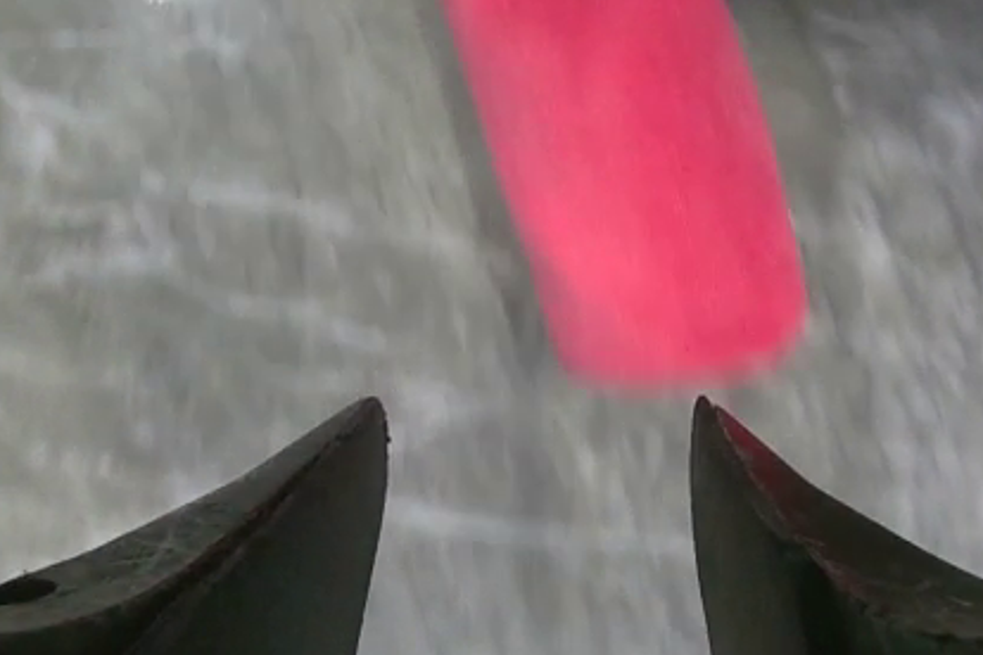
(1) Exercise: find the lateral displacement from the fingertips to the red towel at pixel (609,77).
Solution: 0.5 inches right
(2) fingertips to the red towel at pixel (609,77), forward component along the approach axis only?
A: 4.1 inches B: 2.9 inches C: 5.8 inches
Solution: B
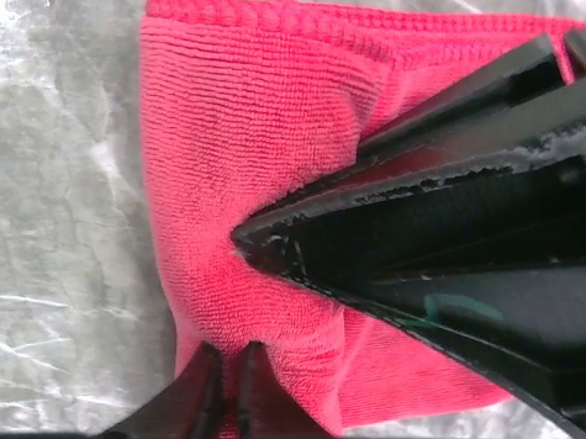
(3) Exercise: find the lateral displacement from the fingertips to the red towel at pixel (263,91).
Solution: 0.3 inches right
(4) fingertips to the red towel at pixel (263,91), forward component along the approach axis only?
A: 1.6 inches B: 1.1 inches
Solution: B
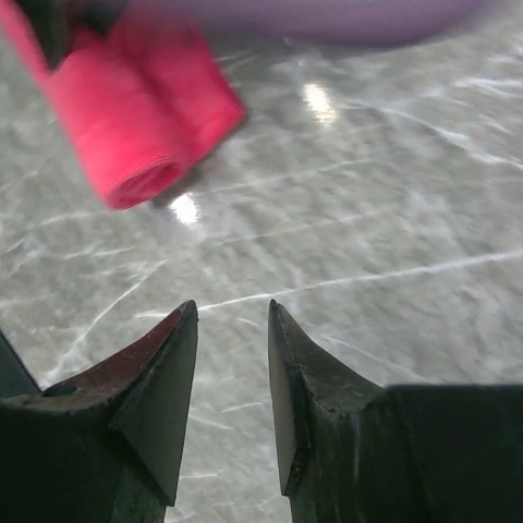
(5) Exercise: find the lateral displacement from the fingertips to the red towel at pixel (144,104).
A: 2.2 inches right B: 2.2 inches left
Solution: B
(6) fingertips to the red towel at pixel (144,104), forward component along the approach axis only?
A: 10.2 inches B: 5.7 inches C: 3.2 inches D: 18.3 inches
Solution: B
